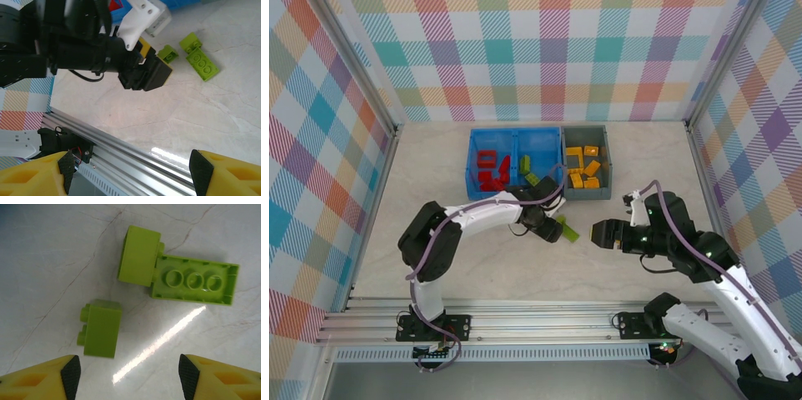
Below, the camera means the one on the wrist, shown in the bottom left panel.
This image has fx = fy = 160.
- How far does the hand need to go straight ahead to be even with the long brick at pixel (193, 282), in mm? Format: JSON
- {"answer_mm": 47}
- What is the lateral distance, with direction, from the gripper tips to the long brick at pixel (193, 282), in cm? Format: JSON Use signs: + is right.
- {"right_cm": 4.9}
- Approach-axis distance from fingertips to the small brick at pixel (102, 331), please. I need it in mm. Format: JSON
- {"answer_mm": 10}
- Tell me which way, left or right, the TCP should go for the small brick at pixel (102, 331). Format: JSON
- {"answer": "left"}
